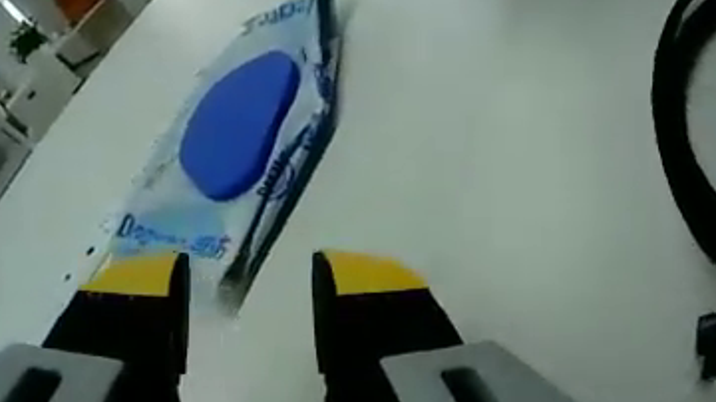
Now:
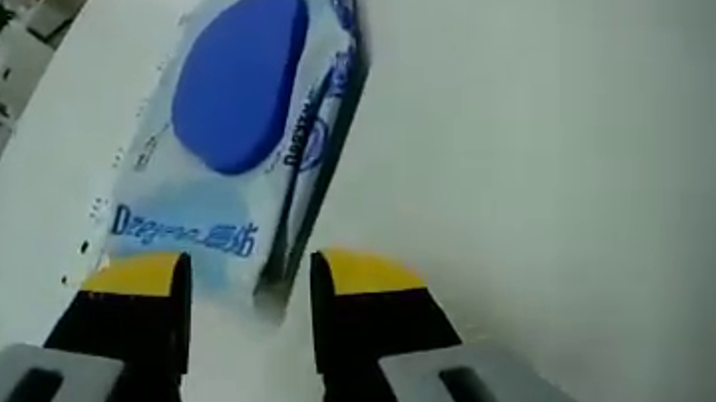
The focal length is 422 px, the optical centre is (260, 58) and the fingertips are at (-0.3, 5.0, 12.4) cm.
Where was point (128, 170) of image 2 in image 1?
[139, 188]
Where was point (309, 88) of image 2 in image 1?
[287, 139]
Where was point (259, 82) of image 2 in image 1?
[251, 130]
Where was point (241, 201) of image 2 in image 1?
[221, 220]
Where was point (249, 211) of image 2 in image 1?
[226, 227]
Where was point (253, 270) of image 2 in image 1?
[221, 269]
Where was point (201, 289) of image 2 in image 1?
[196, 289]
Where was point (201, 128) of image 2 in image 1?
[202, 161]
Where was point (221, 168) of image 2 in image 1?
[212, 194]
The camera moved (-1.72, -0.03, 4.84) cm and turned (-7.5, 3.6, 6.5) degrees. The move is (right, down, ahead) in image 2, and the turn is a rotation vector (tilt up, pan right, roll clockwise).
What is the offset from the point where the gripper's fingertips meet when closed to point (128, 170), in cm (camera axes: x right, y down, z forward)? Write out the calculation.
Match in image 1: (139, 188)
Lens distortion: too large to triangulate
Depth ≈ 22.6 cm
Right of the camera ≈ -7.5 cm
Down from the camera ≈ 6.3 cm
Offset = (right, down, depth) - fingertips = (-7.5, 6.3, 22.6) - (-0.3, 5.0, 12.4) = (-7.2, 1.3, 10.2) cm
If I closed now, would that point be between the fingertips? no
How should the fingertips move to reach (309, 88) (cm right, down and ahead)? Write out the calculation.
Match in image 1: (287, 139)
Lens distortion: small
Corrected for the turn = (287, 139) rotated by (7.5, -3.6, -6.5) degrees = (266, 81)
Disparity in x = 266 - 309 = -43 px
Pixels from centre = 266 - 260 = 6 px
Depth = (focal length * move right - pixels from centre * move ahead) / disparity = (422 * (-1.72) - 6 * 4.84) / (-43) = (-725.84 - 29.04) / (-43) = -754.88 / (-43) = 17.6 cm
Right of the camera = (x - centre x) * depth / focal length = (309 - 260) * 17.6 / 422 = 2.0 cm
Down from the camera = (y - centre y) * depth / focal length = (88 - 58) * 17.6 / 422 = 1.3 cm
Offset = (right, down, depth) - fingertips = (2.0, 1.3, 17.6) - (-0.3, 5.0, 12.4) = (2.3, -3.7, 5.2) cm
If I closed now, would that point be between the fingertips? no
